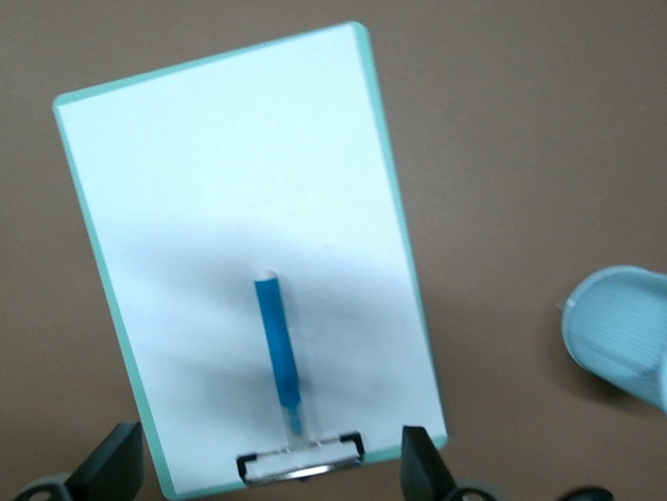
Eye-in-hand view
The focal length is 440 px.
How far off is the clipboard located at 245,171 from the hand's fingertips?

It's 20 centimetres.

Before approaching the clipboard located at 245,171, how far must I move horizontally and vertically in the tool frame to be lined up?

Go 3 centimetres left and 11 centimetres up.

